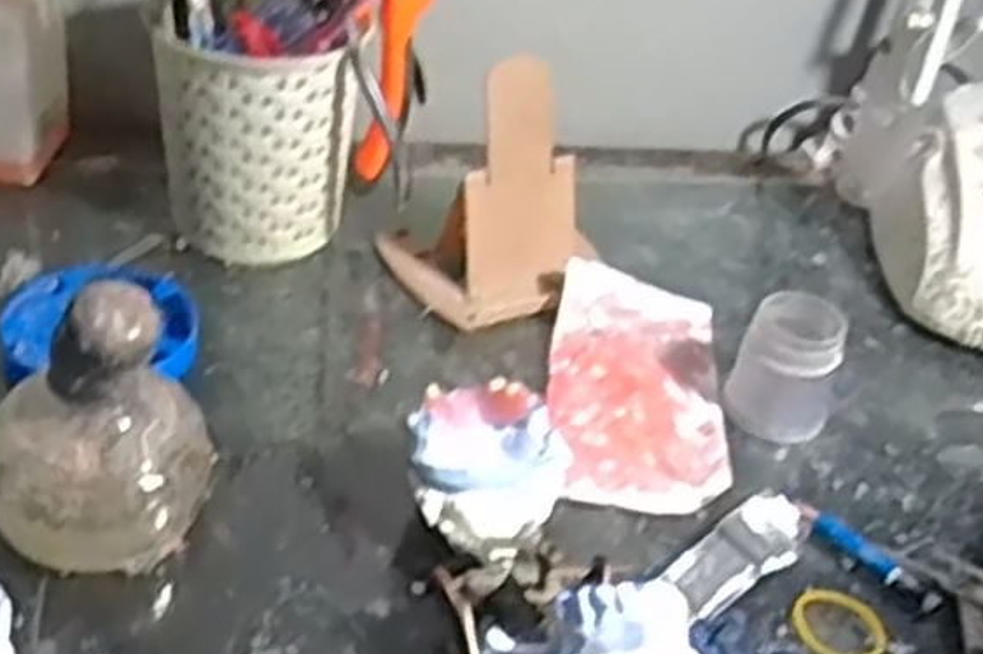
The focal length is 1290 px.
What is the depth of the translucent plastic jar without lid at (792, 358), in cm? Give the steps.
Edges: (811, 294), (762, 441)
True size ≈ 6.6 cm
Apparent size = √((811 - 762)² + (441 - 294)²) = 155 px
Distance from the camera = focal length · true size / apparent size = 1290 · 6.6 / 155 = 54.9 cm
